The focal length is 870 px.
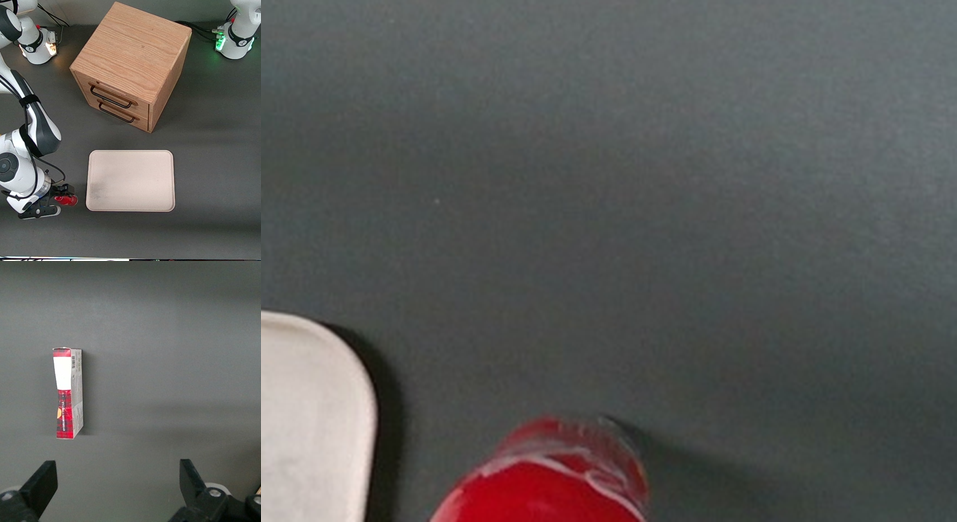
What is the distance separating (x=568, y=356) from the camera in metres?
0.293

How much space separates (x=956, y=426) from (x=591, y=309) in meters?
0.128

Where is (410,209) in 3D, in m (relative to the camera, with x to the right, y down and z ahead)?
(-0.068, -0.017, 0.297)

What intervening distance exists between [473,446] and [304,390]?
0.061 metres

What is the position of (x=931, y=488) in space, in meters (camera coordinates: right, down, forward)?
(0.108, 0.077, 0.290)

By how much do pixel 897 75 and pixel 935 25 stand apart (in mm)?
21

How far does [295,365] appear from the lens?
11.50 inches

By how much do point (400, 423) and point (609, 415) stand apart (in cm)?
7.2

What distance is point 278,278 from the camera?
295mm

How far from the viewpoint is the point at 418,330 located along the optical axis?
0.294 m

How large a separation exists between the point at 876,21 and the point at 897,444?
0.142m

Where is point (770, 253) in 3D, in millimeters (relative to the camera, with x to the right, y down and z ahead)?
(54, -2, 295)

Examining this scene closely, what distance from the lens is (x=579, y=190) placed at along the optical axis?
0.974 feet

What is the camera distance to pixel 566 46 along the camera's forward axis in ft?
0.986

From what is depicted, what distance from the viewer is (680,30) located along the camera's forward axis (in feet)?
0.986

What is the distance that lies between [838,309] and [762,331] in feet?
0.087

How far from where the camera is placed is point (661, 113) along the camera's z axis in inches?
11.76

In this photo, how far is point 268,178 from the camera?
0.297 metres
